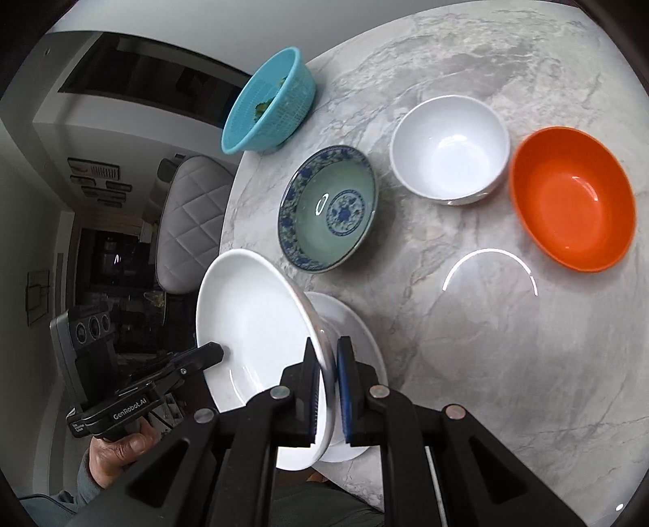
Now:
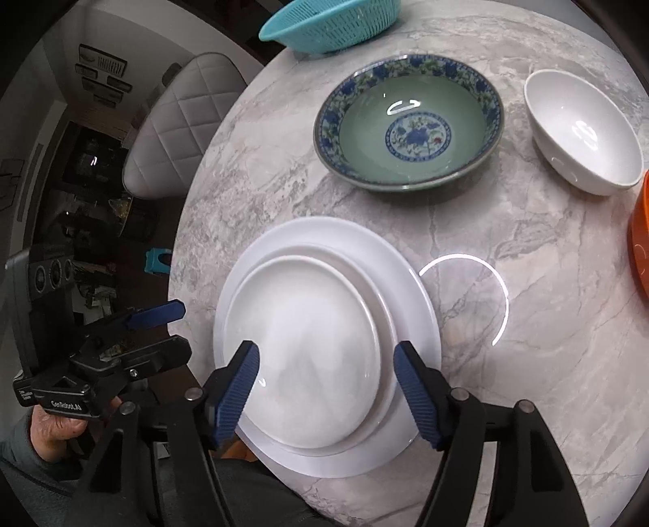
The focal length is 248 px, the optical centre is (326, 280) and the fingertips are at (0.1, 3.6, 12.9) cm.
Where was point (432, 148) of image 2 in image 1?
[354, 220]
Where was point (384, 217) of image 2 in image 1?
[340, 279]
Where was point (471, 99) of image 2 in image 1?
[364, 172]
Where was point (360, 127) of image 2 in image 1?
[307, 222]
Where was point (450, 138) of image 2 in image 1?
[364, 207]
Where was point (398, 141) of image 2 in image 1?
[334, 221]
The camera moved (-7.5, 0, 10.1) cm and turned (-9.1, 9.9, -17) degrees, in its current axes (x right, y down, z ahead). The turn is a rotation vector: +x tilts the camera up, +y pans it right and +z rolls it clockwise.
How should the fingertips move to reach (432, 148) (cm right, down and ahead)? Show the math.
Match in image 1: (354, 220)
Lens distortion: too large to triangulate
Depth ≈ 16.6 cm
Right of the camera ≈ 8.5 cm
Down from the camera ≈ -10.6 cm
From the fingertips = (right, down, depth) − fingertips = (8.5, -10.6, 16.6) − (0.1, 3.6, 12.9) = (8.4, -14.2, 3.7) cm
Would closing now pinch that exact spot? no
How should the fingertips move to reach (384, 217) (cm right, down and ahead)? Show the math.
Match in image 1: (340, 279)
Lens distortion: small
With the camera's turn undone = (340, 279) rotated by (9.1, -9.9, 17) degrees = (303, 237)
Shift in x = 303 − 384 = -81 px
Pixels from centre = 303 − 326 = -23 px
Depth = (focal length × move right − pixels from centre × move ahead) / shift = (248 × (-7.5) − (-23) × 10.1) / (-81) = (-1860 − (-232.3)) / (-81) = -1627.7 / (-81) = 20.1 cm
Right of the camera ≈ 4.9 cm
Down from the camera ≈ -5.3 cm
From the fingertips = (right, down, depth) − fingertips = (4.9, -5.3, 20.1) − (0.1, 3.6, 12.9) = (4.8, -8.9, 7.2) cm
Would closing now pinch that exact spot? no
